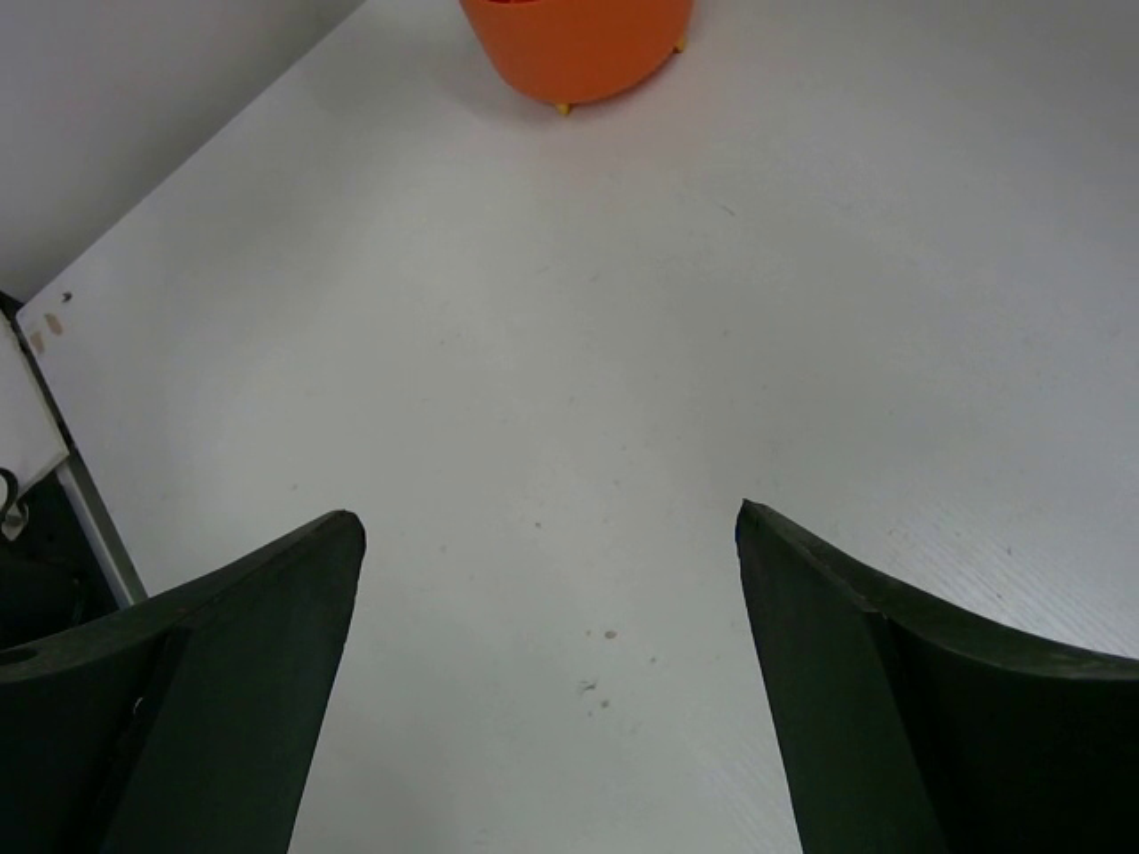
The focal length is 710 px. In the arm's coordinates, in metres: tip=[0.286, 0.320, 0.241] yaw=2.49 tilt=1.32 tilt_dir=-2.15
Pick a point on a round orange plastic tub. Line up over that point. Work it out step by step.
Round orange plastic tub: at (563, 52)
Spot straight below the gripper: (685, 653)
Gap right in the picture ~ -0.036 m
Gap up in the picture ~ 0.335 m
Picture right, in the arm's axes = (cos(yaw), sin(yaw)) = (cos(2.49), sin(2.49)) = (-0.795, 0.606)
Picture up, in the arm's axes = (-sin(yaw), cos(yaw)) = (-0.606, -0.795)
Move = gap right * picture right + gap up * picture up = -0.036 * (-0.795, 0.606) + 0.335 * (-0.606, -0.795) = (-0.174, -0.288) m
New position = tip + move = (0.286, 0.320) + (-0.174, -0.288) = (0.112, 0.032) m
Length of the move = sqrt((-0.174)**2 + (-0.288)**2) = 0.336 m
Lined up before moving (within 0.02 m)? 0.336 >= 0.02, so no
